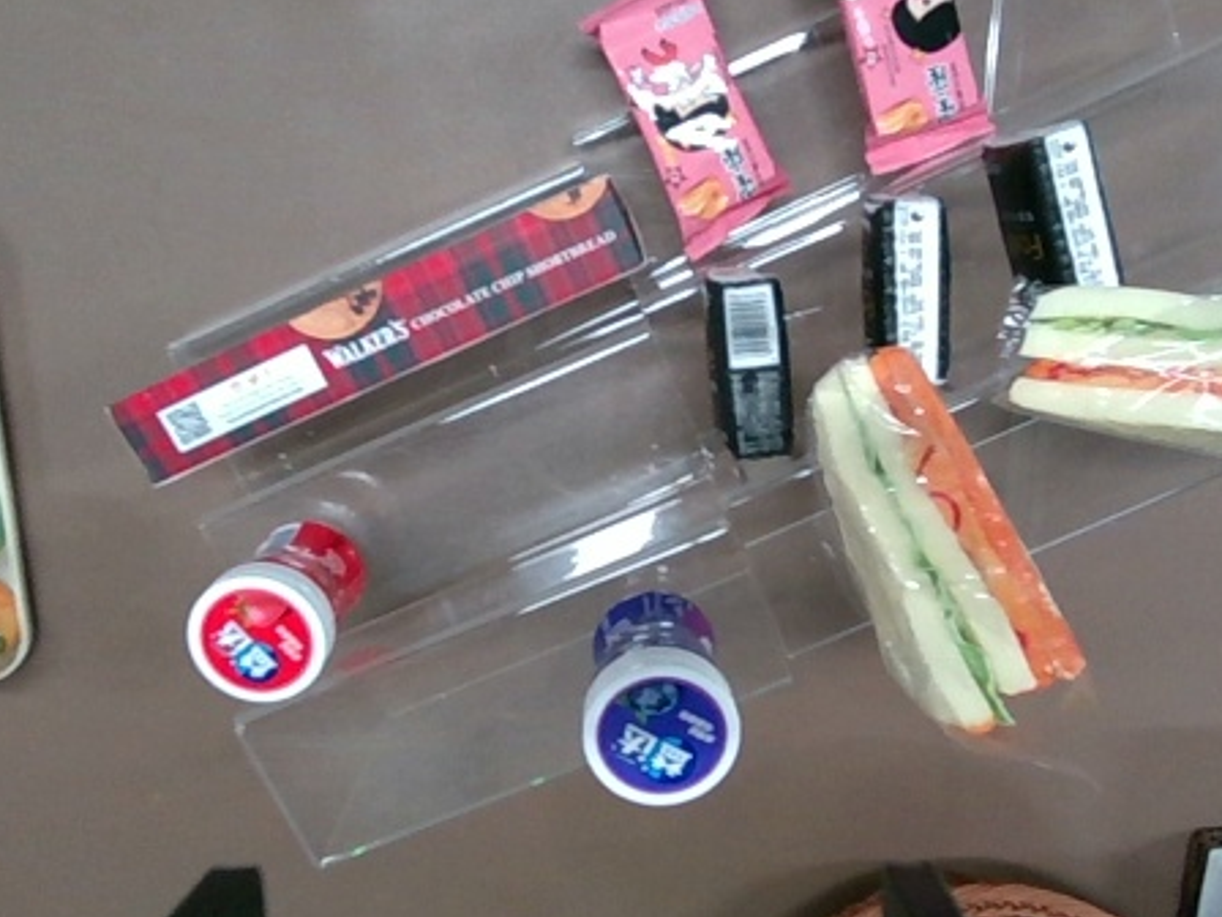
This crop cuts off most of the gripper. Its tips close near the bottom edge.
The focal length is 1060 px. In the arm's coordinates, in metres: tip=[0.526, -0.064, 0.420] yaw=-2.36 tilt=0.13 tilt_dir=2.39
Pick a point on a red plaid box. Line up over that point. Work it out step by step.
Red plaid box: at (388, 326)
Where the gripper would land: (629, 421)
Offset right in the picture ≈ -0.101 m
Offset up in the picture ≈ 0.058 m
Picture right, in the arm's axes = (cos(yaw), sin(yaw)) = (cos(-2.36), sin(-2.36)) = (-0.710, -0.704)
Picture up, in the arm's axes = (-sin(yaw), cos(yaw)) = (0.704, -0.710)
Move = offset right · picture right + offset up · picture up = -0.101 · (-0.710, -0.704) + 0.058 · (0.704, -0.710) = (0.113, 0.030) m
Target = tip + move = (0.526, -0.064) + (0.113, 0.030) = (0.639, -0.034) m
Distance to move = √(0.113² + 0.030²) = 0.117 m
Lined up already (within 0.02 m)? 0.117 ≥ 0.02, so no
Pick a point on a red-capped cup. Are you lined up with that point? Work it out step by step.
Red-capped cup: at (265, 631)
Where the gripper would land: (629, 421)
Offset right in the picture ≈ -0.143 m
Offset up in the picture ≈ -0.056 m
Picture right, in the arm's axes = (cos(yaw), sin(yaw)) = (cos(-2.36), sin(-2.36)) = (-0.710, -0.704)
Picture up, in the arm's axes = (-sin(yaw), cos(yaw)) = (0.704, -0.710)
Move = offset right · picture right + offset up · picture up = -0.143 · (-0.710, -0.704) + (-0.056) · (0.704, -0.710) = (0.062, 0.140) m
Target = tip + move = (0.526, -0.064) + (0.062, 0.140) = (0.588, 0.076) m
Distance to move = √(0.062² + 0.140²) = 0.153 m
Lined up (within 0.02 m)? 0.153 ≥ 0.02, so no
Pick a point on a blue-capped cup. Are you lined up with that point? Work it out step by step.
Blue-capped cup: at (664, 705)
Where the gripper would land: (629, 421)
Offset right in the picture ≈ 0.013 m
Offset up in the picture ≈ -0.065 m
Picture right, in the arm's axes = (cos(yaw), sin(yaw)) = (cos(-2.36), sin(-2.36)) = (-0.710, -0.704)
Picture up, in the arm's axes = (-sin(yaw), cos(yaw)) = (0.704, -0.710)
Move = offset right · picture right + offset up · picture up = 0.013 · (-0.710, -0.704) + (-0.065) · (0.704, -0.710) = (-0.055, 0.037) m
Target = tip + move = (0.526, -0.064) + (-0.055, 0.037) = (0.471, -0.027) m
Distance to move = √((-0.055)² + 0.037²) = 0.066 m
Lined up (within 0.02 m)? 0.066 ≥ 0.02, so no
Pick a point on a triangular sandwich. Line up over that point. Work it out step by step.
Triangular sandwich: at (942, 539)
Where the gripper would land: (629, 421)
Offset right in the picture ≈ 0.112 m
Offset up in the picture ≈ -0.014 m
Picture right, in the arm's axes = (cos(yaw), sin(yaw)) = (cos(-2.36), sin(-2.36)) = (-0.710, -0.704)
Picture up, in the arm's axes = (-sin(yaw), cos(yaw)) = (0.704, -0.710)
Move = offset right · picture right + offset up · picture up = 0.112 · (-0.710, -0.704) + (-0.014) · (0.704, -0.710) = (-0.089, -0.069) m
Target = tip + move = (0.526, -0.064) + (-0.089, -0.069) = (0.437, -0.133) m
Distance to move = √((-0.089)² + (-0.069)²) = 0.113 m
Lined up already (within 0.02 m)? 0.113 ≥ 0.02, so no
